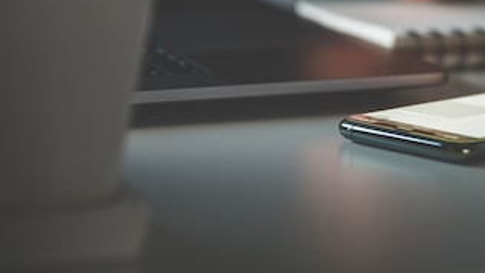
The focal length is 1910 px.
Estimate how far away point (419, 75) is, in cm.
96.2
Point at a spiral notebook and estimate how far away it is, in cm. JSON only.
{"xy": [455, 23], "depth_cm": 111.9}
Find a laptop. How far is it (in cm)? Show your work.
Position in the image: (258, 54)
Edge pixels: (148, 45), (442, 72)
Span in pixels = √((442 − 148)² + (72 − 45)²) = 295 px
Physical span ≈ 15.4 cm
Distance = focal length × physical span / span in pixels = 1910 × 15.4 / 295 = 99.7 cm
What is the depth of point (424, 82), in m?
0.963
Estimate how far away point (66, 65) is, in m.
0.723
